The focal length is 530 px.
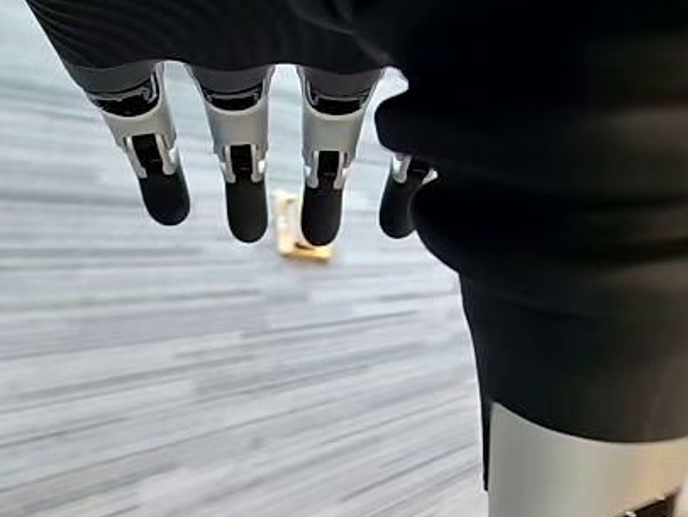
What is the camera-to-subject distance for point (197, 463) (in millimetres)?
647

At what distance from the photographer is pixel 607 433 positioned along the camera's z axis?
62 mm

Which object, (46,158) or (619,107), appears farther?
(46,158)

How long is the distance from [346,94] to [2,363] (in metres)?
0.563

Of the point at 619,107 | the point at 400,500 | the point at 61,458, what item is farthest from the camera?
the point at 400,500

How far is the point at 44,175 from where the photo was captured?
61.7 cm

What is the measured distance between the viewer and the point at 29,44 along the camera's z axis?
65.2 centimetres

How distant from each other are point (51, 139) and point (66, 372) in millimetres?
284

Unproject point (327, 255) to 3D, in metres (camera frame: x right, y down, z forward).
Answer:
(-0.030, -0.006, 0.921)

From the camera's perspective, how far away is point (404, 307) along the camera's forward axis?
3.350 feet

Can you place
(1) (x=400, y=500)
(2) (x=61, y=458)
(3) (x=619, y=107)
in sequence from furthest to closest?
(1) (x=400, y=500) → (2) (x=61, y=458) → (3) (x=619, y=107)

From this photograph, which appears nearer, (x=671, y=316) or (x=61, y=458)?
(x=671, y=316)

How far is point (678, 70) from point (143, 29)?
72 mm

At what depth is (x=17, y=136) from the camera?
610 millimetres

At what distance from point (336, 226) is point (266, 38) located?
0.106 metres

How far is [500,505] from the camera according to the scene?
8.3cm

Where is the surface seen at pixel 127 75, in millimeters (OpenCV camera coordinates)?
(-42, -35, 104)

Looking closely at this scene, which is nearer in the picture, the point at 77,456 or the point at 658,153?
the point at 658,153

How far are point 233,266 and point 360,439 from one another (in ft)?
1.172

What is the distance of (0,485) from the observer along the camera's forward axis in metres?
0.487

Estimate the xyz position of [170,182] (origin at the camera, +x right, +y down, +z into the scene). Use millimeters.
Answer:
(-55, -24, 165)

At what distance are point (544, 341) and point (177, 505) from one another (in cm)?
66.9

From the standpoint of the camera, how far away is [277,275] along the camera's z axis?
0.830 meters
